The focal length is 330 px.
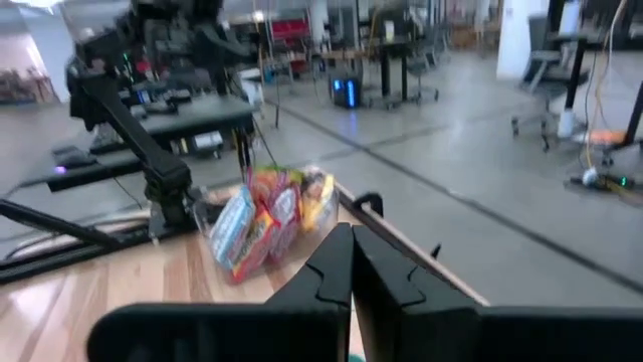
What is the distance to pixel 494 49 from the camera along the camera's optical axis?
18.044 ft

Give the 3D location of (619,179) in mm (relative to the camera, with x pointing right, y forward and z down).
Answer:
(2250, 2442, -24)

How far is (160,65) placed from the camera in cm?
43.6

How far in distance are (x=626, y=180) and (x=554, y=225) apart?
911 mm

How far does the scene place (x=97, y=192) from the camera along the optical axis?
9.164ft

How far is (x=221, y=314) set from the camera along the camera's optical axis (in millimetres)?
35

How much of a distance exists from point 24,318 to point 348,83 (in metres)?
4.833

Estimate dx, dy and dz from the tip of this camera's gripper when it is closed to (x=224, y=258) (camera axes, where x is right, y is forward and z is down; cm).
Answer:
(-17.3, 43.8, 10.9)

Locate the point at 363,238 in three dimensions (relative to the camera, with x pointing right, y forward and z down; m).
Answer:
(0.012, 0.091, 0.016)

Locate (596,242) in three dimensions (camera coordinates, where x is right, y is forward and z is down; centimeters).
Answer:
(160.9, 189.2, 35.2)

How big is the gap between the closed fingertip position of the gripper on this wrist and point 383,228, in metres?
0.562

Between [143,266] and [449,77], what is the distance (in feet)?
19.933

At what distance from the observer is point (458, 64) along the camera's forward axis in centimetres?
570.8

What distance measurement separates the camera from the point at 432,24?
5324mm

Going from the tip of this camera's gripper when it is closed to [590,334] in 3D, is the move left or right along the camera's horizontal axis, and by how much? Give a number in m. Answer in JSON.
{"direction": "right", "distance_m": 0.019}

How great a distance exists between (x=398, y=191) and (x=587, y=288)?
53.77 inches

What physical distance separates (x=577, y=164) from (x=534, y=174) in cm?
42.5

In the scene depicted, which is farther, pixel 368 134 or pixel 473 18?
pixel 473 18

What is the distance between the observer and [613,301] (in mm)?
1520

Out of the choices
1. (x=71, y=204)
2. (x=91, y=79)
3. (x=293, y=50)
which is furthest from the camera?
(x=293, y=50)

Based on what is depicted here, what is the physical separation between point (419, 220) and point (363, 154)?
4.510 feet

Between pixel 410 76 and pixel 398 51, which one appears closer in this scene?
pixel 398 51

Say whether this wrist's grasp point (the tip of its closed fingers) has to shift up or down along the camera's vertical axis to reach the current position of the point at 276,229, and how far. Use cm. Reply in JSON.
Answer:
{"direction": "down", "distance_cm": 6.3}

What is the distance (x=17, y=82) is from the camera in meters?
4.551

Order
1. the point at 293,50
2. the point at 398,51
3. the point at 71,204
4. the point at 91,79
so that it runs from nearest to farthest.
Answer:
the point at 91,79 → the point at 71,204 → the point at 398,51 → the point at 293,50

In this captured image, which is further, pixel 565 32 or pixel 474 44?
pixel 474 44

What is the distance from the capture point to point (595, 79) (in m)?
3.118
